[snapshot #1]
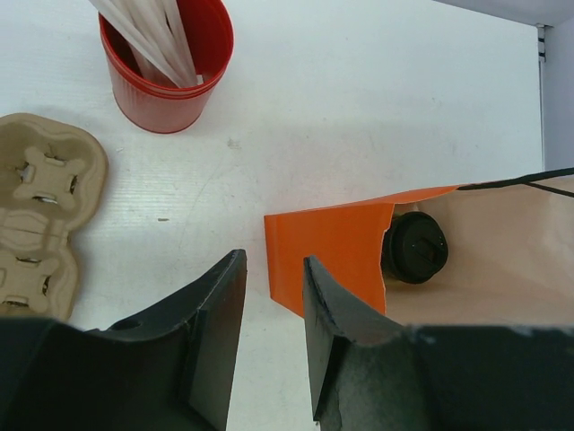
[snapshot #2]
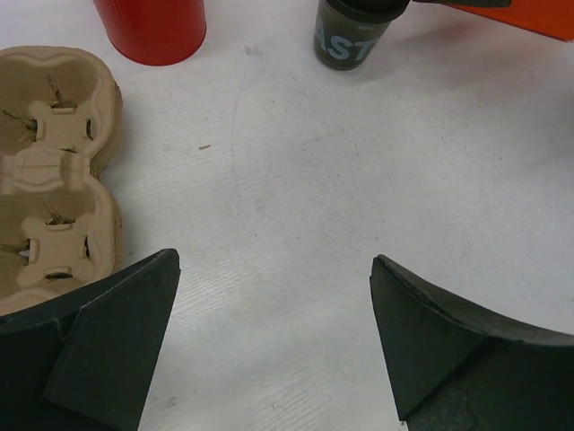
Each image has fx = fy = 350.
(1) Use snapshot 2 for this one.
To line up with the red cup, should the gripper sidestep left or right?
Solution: left
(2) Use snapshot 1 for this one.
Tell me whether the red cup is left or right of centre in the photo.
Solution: left
